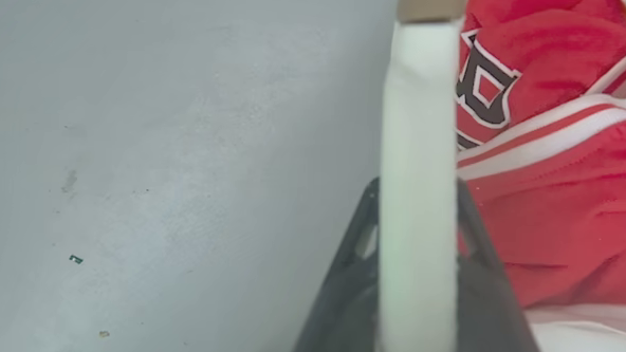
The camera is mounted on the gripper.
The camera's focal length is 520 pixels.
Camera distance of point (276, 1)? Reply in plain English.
262 millimeters, roughly.
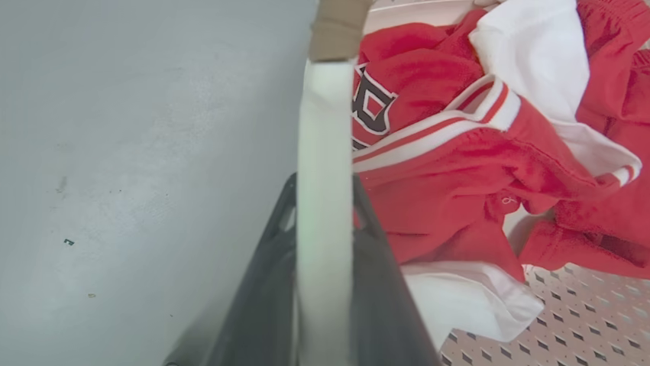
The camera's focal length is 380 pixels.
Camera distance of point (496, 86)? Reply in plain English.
190 millimeters, roughly.
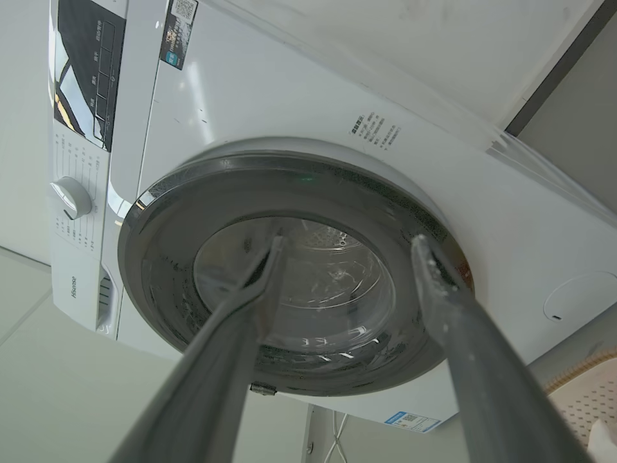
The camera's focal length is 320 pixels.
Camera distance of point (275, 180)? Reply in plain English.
339 millimeters, roughly.
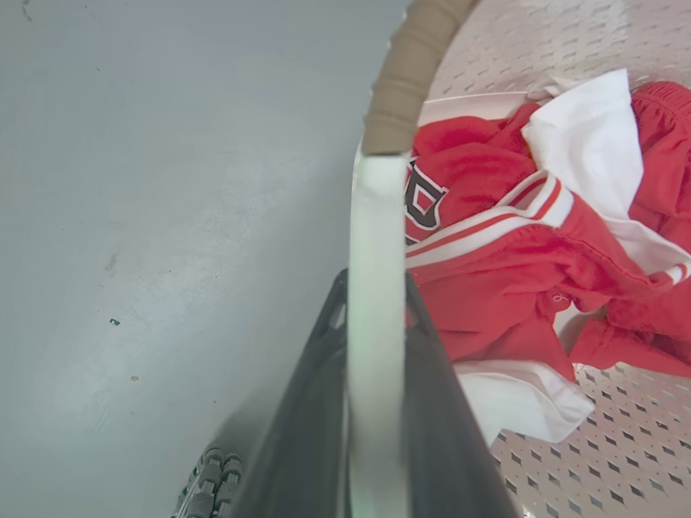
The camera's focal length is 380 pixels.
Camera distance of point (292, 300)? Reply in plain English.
271 millimeters, roughly.
